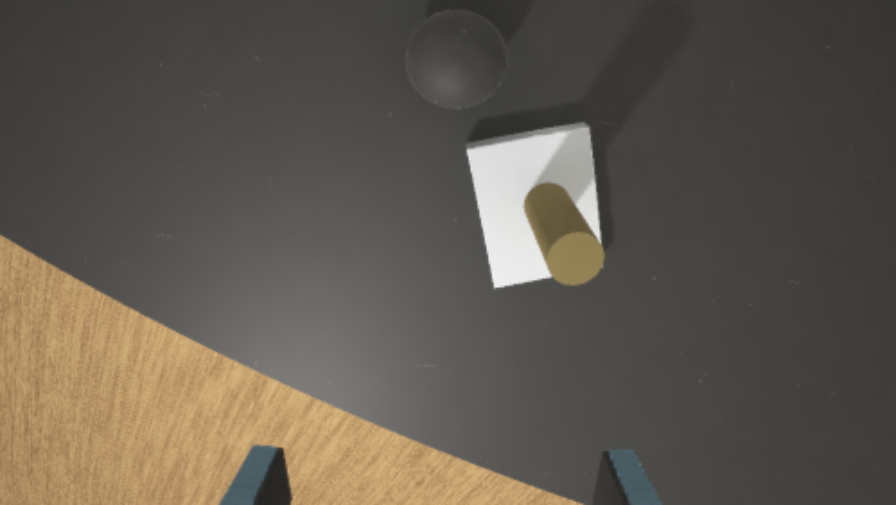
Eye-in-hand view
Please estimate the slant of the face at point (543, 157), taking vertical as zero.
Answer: Approximately 90°
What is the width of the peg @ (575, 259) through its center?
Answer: Approximately 2.2 centimeters
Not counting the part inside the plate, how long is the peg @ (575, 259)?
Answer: Approximately 5.5 centimeters
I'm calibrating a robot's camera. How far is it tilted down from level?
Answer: Approximately 64°
